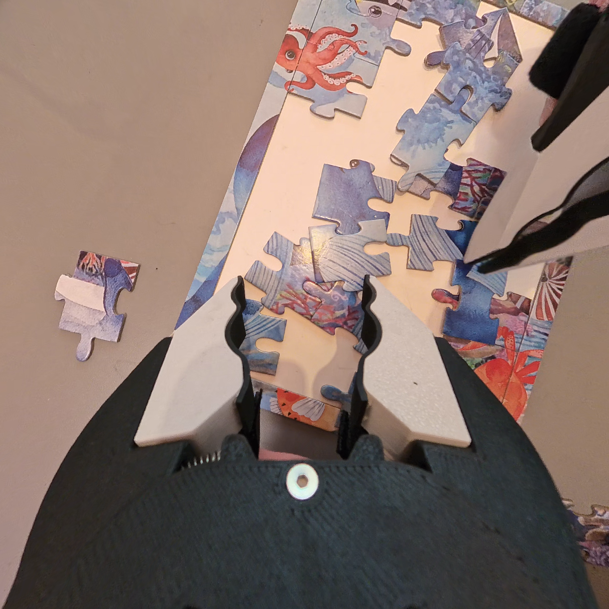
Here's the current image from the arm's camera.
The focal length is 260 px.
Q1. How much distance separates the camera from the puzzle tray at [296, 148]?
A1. Around 15.6 centimetres.

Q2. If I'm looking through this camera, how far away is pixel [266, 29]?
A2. The camera is 15.7 centimetres from pixel [266, 29].

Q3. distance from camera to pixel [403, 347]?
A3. 8.6 centimetres from the camera.

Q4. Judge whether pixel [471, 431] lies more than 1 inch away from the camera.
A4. yes

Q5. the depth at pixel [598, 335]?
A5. Looks like 16.1 centimetres.

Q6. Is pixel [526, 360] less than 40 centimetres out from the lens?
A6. yes

